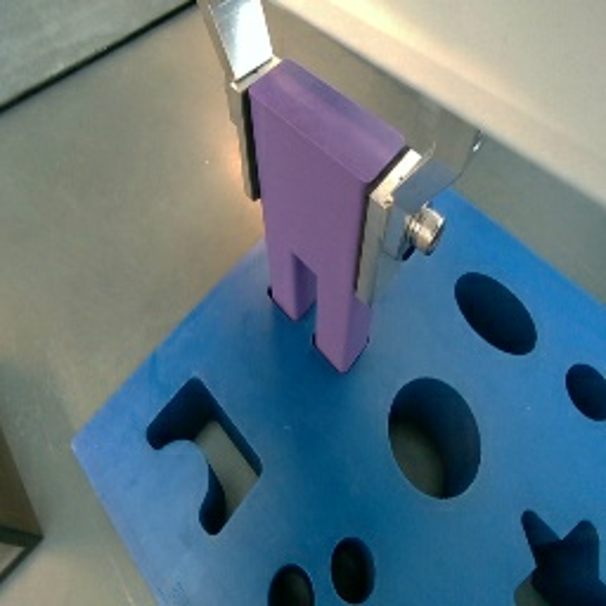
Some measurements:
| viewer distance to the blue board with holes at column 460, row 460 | 18.7 cm |
